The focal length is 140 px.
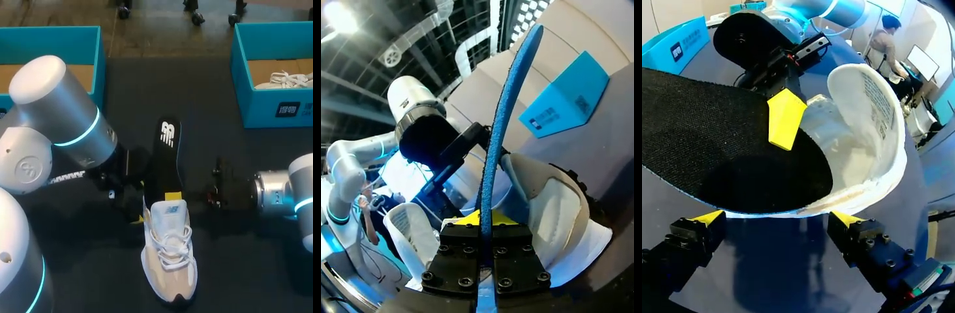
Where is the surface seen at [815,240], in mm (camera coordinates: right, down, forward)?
(26, 112, 166)

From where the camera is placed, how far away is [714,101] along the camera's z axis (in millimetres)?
66

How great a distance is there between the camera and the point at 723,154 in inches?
2.57

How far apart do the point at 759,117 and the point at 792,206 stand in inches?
2.51

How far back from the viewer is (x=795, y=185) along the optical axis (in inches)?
3.94

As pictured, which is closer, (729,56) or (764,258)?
(729,56)

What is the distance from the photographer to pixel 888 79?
56.75 inches

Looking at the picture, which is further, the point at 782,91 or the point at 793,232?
the point at 793,232

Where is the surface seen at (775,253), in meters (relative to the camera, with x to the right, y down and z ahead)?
(-0.025, 0.124, 0.149)

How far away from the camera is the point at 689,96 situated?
5.5 cm

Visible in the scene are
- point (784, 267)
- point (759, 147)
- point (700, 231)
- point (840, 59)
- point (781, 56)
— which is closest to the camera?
point (700, 231)

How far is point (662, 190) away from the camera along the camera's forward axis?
0.144 m

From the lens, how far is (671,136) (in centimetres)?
4.5

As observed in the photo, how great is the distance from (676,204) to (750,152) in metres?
0.178

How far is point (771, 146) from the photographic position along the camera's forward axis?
0.093 m

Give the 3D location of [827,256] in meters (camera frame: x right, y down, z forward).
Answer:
(0.046, 0.136, 0.158)

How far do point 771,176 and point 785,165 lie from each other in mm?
15

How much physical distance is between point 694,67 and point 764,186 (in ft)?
1.464

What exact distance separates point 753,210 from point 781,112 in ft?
0.215

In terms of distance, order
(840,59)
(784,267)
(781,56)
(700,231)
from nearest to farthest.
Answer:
(700,231) < (781,56) < (784,267) < (840,59)

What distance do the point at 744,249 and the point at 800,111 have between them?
0.564 ft

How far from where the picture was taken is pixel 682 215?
5.49 inches
